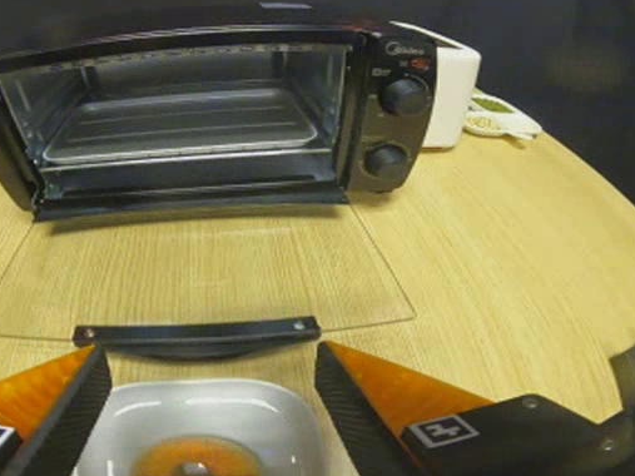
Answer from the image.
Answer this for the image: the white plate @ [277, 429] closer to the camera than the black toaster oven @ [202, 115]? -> yes
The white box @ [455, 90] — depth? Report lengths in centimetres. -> 43.1 cm
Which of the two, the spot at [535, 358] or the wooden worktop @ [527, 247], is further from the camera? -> the wooden worktop @ [527, 247]
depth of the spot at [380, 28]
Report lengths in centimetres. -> 27.1 cm
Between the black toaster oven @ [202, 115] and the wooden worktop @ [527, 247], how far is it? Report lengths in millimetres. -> 354 mm
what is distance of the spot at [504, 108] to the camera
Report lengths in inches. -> 25.5 in
